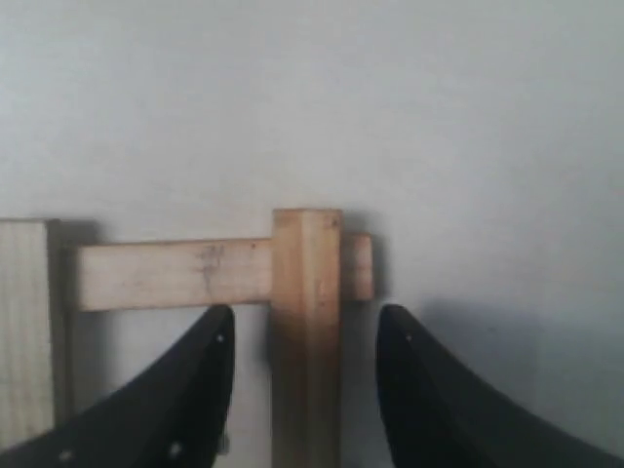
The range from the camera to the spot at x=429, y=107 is 13.0 cm.
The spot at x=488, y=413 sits 7.2 cm from the camera.
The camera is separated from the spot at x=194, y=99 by 13.1 cm.
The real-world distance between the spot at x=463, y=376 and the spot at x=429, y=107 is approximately 7.4 cm.
